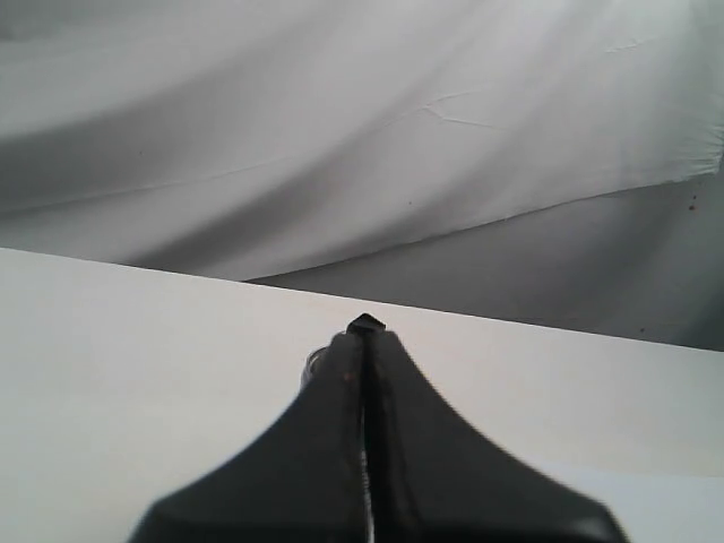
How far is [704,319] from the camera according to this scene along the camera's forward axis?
1114 mm

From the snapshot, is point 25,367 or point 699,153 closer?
point 25,367

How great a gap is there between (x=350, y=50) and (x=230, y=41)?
17.6 centimetres

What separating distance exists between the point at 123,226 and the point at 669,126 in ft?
2.990

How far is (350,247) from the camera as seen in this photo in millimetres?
971

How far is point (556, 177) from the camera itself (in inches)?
37.70

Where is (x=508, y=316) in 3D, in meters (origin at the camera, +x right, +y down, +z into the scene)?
(0.288, 0.135, 1.081)

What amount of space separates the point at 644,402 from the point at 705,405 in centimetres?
7.5

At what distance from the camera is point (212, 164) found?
88.3cm

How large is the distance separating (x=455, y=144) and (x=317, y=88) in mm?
241

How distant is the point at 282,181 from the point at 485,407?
0.518 metres

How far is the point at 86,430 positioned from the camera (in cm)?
41.8

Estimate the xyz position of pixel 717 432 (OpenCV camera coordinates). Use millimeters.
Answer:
(357, 186, 562)

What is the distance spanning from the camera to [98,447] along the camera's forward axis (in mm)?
404

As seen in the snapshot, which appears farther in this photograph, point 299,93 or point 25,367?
point 299,93

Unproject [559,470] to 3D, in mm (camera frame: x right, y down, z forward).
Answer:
(165, 185, 466)

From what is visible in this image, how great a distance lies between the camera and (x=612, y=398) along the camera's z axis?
1.925ft

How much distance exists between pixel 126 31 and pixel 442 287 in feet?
2.183

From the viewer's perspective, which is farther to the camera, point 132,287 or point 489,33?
point 489,33

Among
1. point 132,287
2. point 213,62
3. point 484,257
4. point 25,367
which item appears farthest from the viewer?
point 484,257

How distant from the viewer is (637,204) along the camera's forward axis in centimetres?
100.2

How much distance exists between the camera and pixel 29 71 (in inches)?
32.17

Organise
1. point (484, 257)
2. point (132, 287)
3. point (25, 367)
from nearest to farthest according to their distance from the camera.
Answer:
point (25, 367)
point (132, 287)
point (484, 257)
